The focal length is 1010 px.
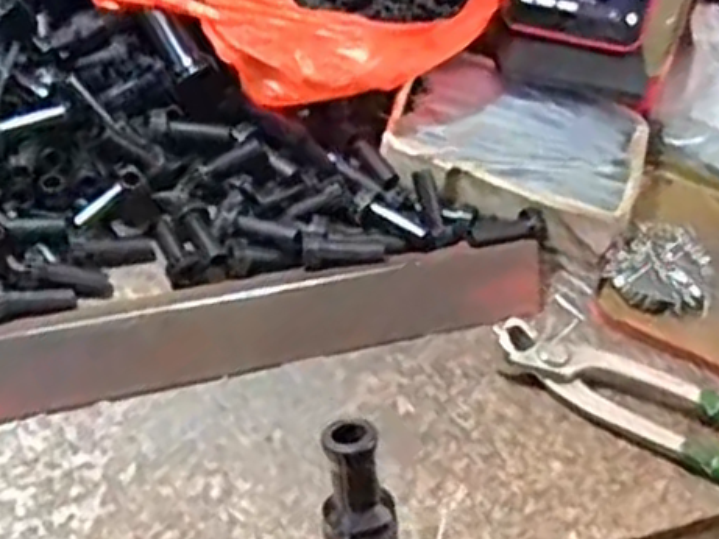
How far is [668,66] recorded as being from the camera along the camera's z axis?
0.566m

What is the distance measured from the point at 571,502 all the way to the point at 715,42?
0.284m

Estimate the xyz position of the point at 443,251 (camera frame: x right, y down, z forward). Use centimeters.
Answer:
(4.1, -0.9, 49.3)

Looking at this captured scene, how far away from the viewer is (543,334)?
1.614 ft

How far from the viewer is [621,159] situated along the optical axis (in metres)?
0.528

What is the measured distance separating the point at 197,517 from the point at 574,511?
0.160 meters

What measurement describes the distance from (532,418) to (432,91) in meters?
0.186

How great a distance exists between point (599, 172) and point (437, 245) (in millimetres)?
96

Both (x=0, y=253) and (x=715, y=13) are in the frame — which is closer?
(x=0, y=253)

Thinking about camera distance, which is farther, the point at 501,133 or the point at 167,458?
the point at 501,133

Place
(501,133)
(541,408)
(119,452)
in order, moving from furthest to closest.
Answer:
1. (501,133)
2. (541,408)
3. (119,452)

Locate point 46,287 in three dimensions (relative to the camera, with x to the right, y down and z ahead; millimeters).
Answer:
(-140, 8, 448)

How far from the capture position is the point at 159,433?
1.407 feet

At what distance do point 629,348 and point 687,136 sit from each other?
137 mm

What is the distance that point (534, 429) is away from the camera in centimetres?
45.8

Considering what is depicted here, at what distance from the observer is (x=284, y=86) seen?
1.571 feet

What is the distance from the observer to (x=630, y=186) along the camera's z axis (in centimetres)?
51.4

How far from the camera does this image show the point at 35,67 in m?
0.477

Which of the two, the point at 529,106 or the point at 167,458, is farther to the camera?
the point at 529,106

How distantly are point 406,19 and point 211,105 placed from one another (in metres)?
0.108

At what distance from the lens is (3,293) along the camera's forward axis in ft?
1.438

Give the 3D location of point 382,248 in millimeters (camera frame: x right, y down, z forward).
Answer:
(11, -10, 482)

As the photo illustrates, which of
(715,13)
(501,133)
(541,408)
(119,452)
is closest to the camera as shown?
(119,452)
